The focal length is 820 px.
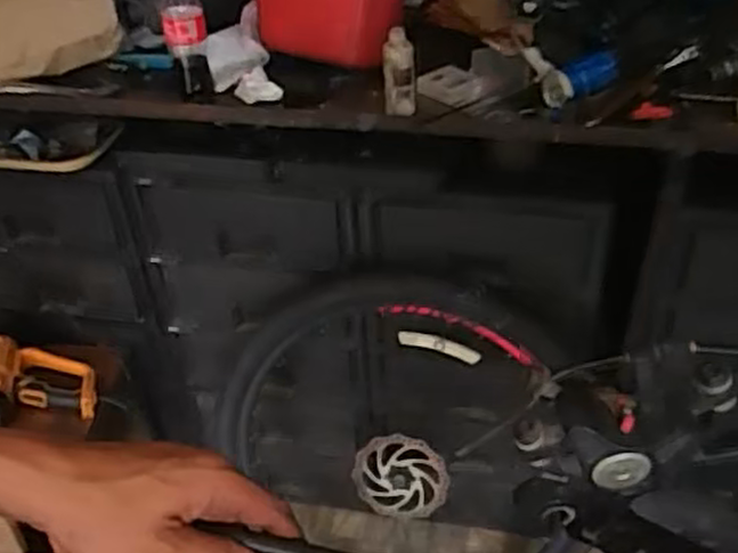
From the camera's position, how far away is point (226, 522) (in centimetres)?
43.9

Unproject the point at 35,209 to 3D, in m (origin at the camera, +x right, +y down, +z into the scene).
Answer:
(-0.516, -0.103, 1.305)

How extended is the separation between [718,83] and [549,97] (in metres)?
0.230

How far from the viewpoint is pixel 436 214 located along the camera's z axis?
1.174 meters

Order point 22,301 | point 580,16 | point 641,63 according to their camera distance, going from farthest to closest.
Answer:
1. point 22,301
2. point 580,16
3. point 641,63

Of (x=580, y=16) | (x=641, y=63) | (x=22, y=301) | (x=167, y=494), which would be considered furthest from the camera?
(x=22, y=301)

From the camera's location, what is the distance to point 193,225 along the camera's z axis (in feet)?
4.182

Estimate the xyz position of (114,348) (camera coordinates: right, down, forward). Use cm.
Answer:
(-43.6, 12.5, 143.4)

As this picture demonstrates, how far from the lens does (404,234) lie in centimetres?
120.8

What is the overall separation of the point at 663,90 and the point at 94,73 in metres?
0.794

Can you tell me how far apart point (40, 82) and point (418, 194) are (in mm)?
555

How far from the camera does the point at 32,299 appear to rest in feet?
4.796

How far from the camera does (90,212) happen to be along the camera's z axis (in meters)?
1.283

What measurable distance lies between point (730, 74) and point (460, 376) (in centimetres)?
59.2

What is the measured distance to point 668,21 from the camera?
47.74 inches

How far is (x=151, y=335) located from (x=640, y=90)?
34.24 inches

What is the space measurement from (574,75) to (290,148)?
1.330 feet

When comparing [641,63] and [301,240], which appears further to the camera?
[301,240]

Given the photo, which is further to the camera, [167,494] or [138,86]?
[138,86]

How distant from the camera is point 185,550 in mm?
407

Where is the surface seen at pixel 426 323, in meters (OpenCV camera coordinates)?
(0.088, 0.071, 1.234)

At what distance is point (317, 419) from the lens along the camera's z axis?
1.488m
